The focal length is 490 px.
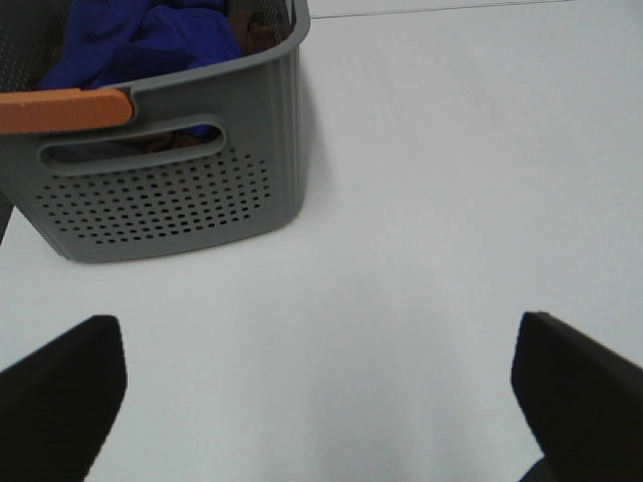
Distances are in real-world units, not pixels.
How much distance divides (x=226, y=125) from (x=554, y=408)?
281 millimetres

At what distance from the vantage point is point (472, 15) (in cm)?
68.4

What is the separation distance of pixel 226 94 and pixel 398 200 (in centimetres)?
22.5

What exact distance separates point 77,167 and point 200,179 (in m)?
0.083

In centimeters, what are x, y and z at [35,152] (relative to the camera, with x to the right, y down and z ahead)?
(-18.4, -4.3, 32.4)

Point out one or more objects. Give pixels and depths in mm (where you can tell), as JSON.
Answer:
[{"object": "royal-blue towel", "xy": [142, 41]}, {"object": "grey perforated basket", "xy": [182, 192], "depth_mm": 382}, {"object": "orange handle", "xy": [60, 109], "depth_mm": 292}]

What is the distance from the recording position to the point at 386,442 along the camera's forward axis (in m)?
0.353

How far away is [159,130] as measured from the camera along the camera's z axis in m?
0.323

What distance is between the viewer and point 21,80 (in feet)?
1.558

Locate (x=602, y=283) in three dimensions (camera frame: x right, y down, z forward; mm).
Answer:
(241, 55, 426)

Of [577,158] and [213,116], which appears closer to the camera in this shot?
[213,116]

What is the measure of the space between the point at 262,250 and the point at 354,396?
153mm

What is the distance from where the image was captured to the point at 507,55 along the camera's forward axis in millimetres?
626

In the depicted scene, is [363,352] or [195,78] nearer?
[195,78]

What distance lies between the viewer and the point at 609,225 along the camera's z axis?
46.4cm

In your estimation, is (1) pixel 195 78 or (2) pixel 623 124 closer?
(1) pixel 195 78

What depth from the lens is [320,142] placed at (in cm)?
53.9

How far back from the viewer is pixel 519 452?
1.141ft
